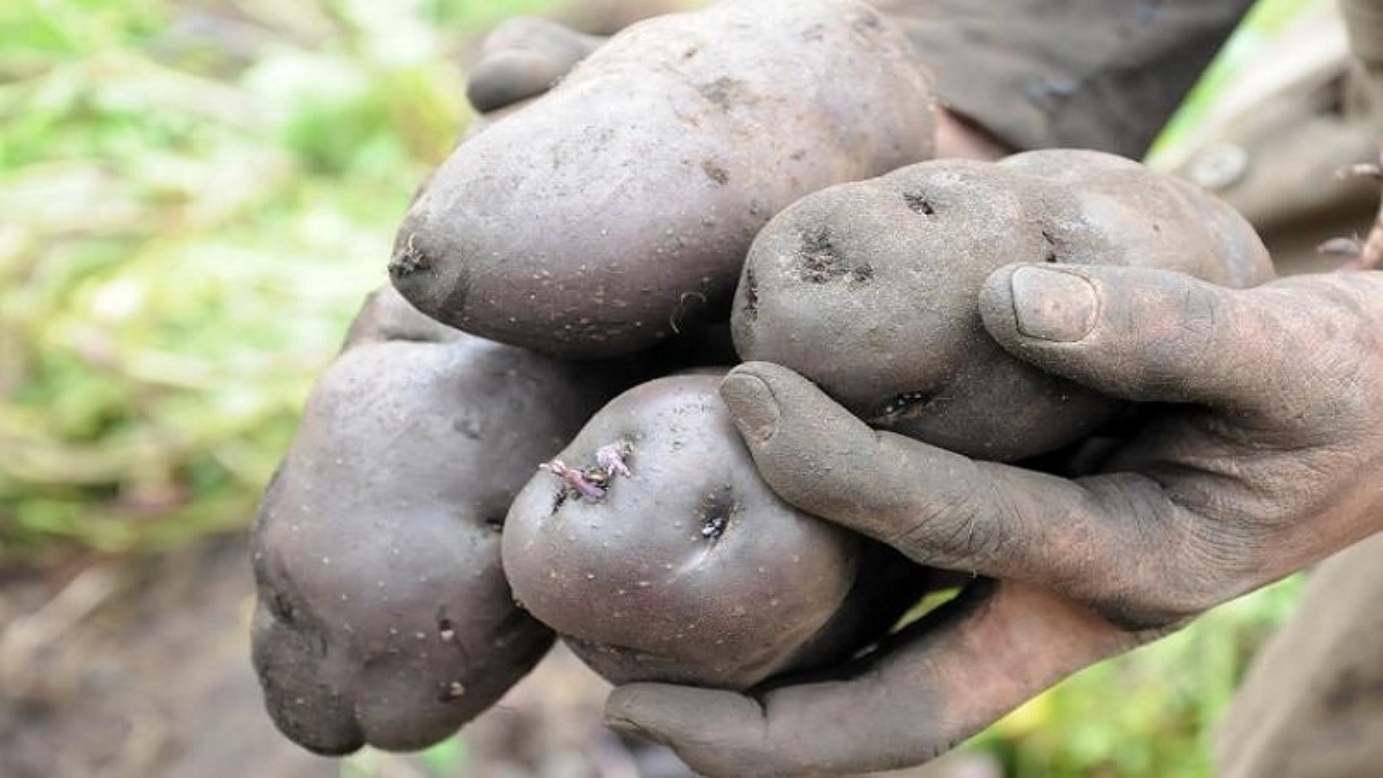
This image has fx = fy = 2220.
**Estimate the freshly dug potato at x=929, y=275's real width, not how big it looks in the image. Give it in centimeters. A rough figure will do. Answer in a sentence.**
Width-wise, the freshly dug potato at x=929, y=275 comes in at 6 cm.

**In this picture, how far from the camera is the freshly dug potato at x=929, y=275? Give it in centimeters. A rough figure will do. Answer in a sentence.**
The depth of the freshly dug potato at x=929, y=275 is 44 cm.

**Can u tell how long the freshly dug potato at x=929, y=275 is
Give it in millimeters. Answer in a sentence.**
From one end to the other, the freshly dug potato at x=929, y=275 is roughly 105 mm.

